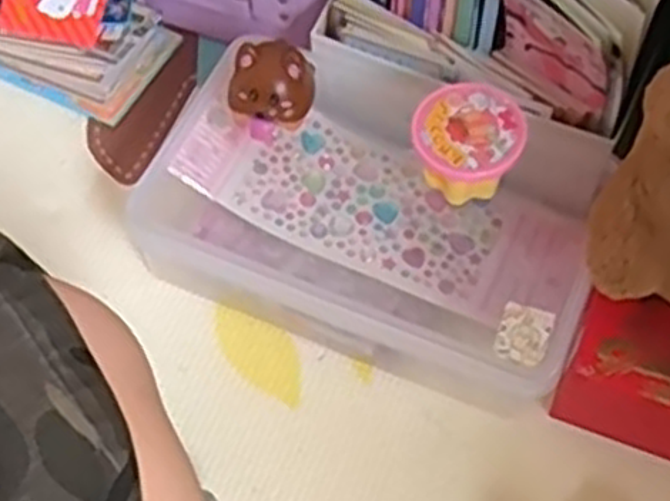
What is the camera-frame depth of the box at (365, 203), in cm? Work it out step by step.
Edges: (160, 151), (588, 296)
Real size parallel to the image plane ≈ 30.0 cm
Size in pixels = √((588 - 160)² + (296 - 151)²) = 452 px
Focal length ≈ 950 px
Depth = focal length × real size / size in pixels = 950 × 30.0 / 452 = 63.1 cm
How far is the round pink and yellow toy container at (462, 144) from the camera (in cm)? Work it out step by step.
Edges: (465, 82), (465, 204)
Real size parallel to the image plane ≈ 7.4 cm
Size in pixels = 204 - 82 = 122 px
Depth = focal length × real size / size in pixels = 950 × 7.4 / 122 = 57.6 cm
